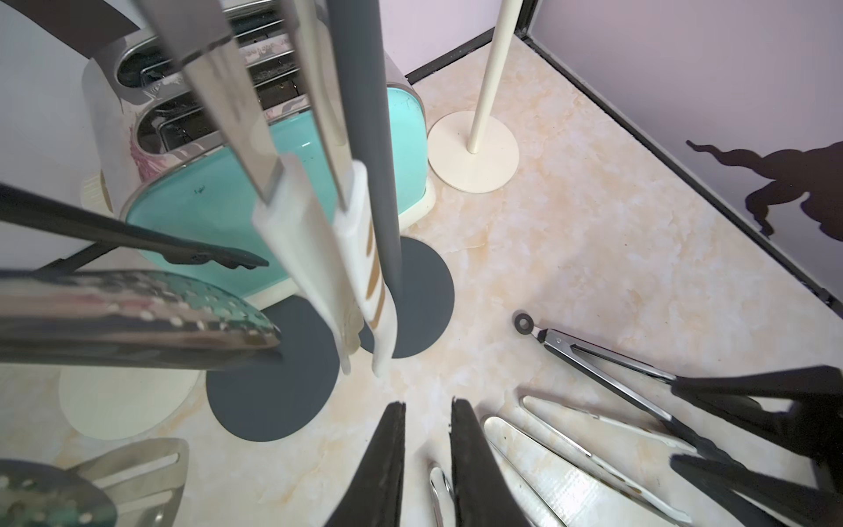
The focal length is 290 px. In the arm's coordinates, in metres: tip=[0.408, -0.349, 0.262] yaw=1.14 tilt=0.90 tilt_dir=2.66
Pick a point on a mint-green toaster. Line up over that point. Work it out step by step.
Mint-green toaster: at (205, 205)
Spot straight below the gripper: (412, 402)
Error right in the picture ≈ -0.139 m
Error up in the picture ≈ 0.112 m
Picture right, in the arm's axes = (cos(yaw), sin(yaw)) = (cos(1.14), sin(1.14)) = (0.418, 0.909)
Picture up, in the arm's axes = (-sin(yaw), cos(yaw)) = (-0.909, 0.418)
Move = error right * picture right + error up * picture up = -0.139 * (0.418, 0.909) + 0.112 * (-0.909, 0.418) = (-0.160, -0.080) m
Goal = tip + move = (0.408, -0.349) + (-0.160, -0.080) = (0.248, -0.429) m
Length of the move = sqrt((-0.160)^2 + (-0.080)^2) = 0.179 m
Lined up before moving (within 0.02 m)? 0.179 >= 0.02, so no
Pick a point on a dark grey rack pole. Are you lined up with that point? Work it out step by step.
Dark grey rack pole: at (365, 113)
Spot straight below the gripper: (412, 402)
Error right in the picture ≈ -0.022 m
Error up in the picture ≈ 0.092 m
Picture right, in the arm's axes = (cos(yaw), sin(yaw)) = (cos(1.14), sin(1.14)) = (0.418, 0.909)
Picture up, in the arm's axes = (-sin(yaw), cos(yaw)) = (-0.909, 0.418)
Move = error right * picture right + error up * picture up = -0.022 * (0.418, 0.909) + 0.092 * (-0.909, 0.418) = (-0.093, 0.018) m
Goal = tip + move = (0.408, -0.349) + (-0.093, 0.018) = (0.315, -0.331) m
Length of the move = sqrt((-0.093)^2 + 0.018^2) = 0.095 m
Lined up (within 0.02 m)? 0.095 >= 0.02, so no
